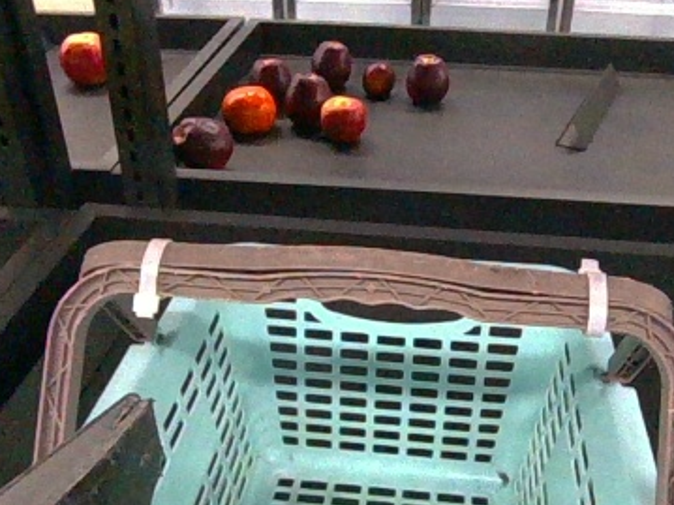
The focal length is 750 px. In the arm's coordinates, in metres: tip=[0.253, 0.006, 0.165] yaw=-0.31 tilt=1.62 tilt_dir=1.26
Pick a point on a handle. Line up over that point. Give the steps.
Handle: at (492, 293)
Going straight down, the gripper lands: below the image
Gap right in the image ≈ 0.039 m
Gap up in the image ≈ 0.203 m
Image right, in the arm's axes = (cos(yaw), sin(yaw)) = (cos(-0.31), sin(-0.31)) = (0.952, -0.305)
Image up, in the arm's axes = (-sin(yaw), cos(yaw)) = (0.305, 0.952)
Move = gap right × image right + gap up × image up = 0.039 × (0.952, -0.305) + 0.203 × (0.305, 0.952) = (0.099, 0.181) m
Goal = tip + move = (0.253, 0.006) + (0.099, 0.181) = (0.352, 0.187) m
Length of the move = √(0.099² + 0.181²) = 0.206 m
Already lined up (within 0.02 m)? 0.206 ≥ 0.02, so no
